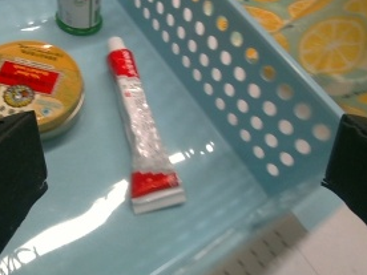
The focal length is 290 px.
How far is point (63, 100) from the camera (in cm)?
18.3
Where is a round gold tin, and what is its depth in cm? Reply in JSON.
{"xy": [23, 87], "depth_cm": 18.1}
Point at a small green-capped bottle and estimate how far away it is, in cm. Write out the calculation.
Pixel: (78, 9)
Opposite edges: (56, 12), (100, 12)
Size in pixels = 100 - 56 = 44 px
Physical size ≈ 3.5 cm
Depth = focal length × physical size / size in pixels = 290 × 3.5 / 44 = 23.1 cm
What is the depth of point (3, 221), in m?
0.068
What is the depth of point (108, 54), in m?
0.219
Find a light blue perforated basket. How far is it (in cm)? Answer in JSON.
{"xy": [257, 76], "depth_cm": 17.4}
